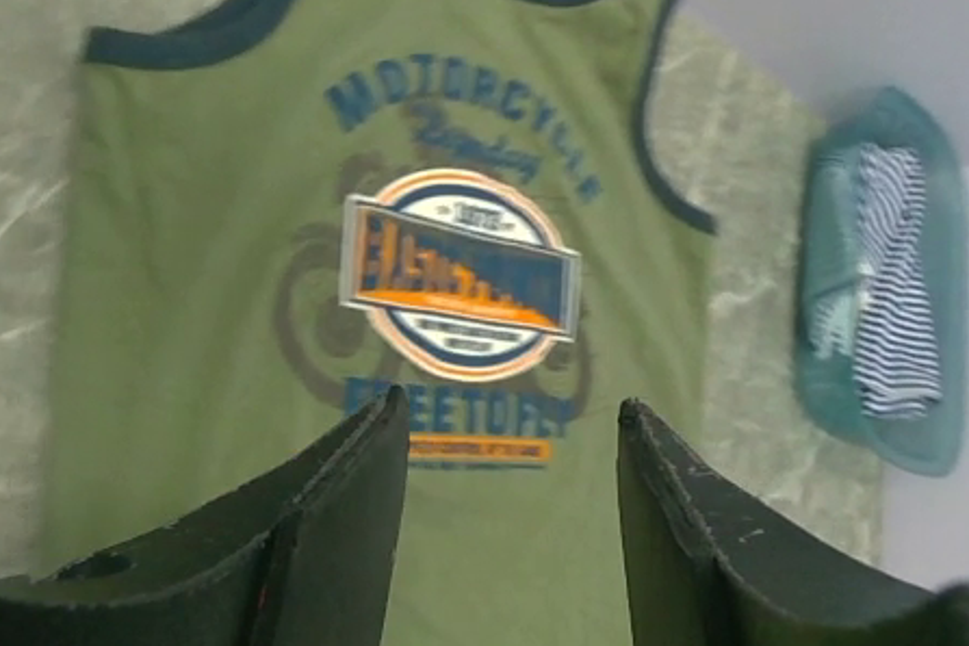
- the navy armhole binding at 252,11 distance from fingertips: 0.373 m
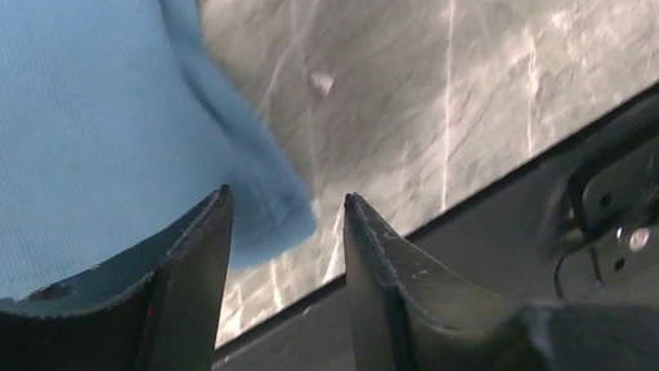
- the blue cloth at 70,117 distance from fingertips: 0.069 m
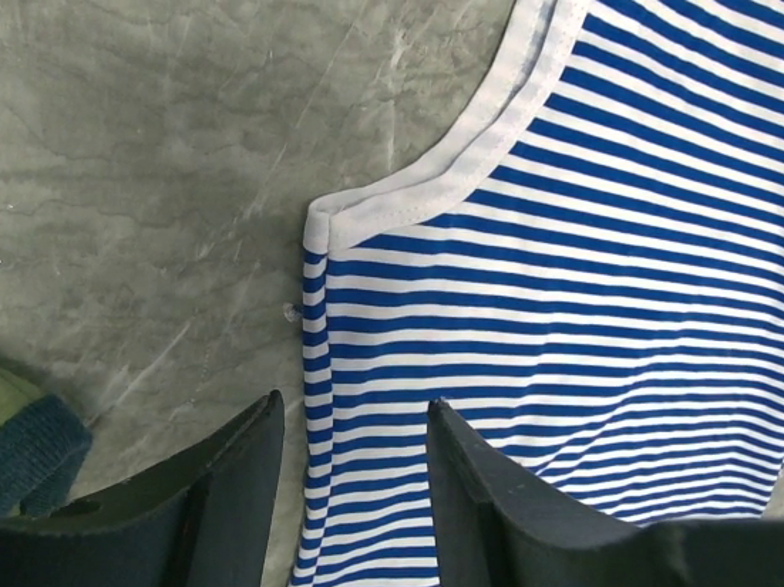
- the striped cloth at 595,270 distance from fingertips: 0.145 m
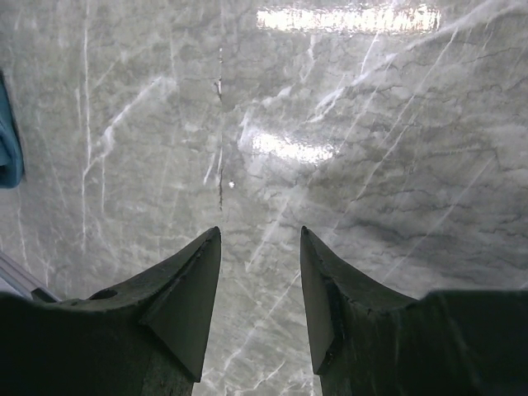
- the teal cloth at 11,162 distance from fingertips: 0.350 m
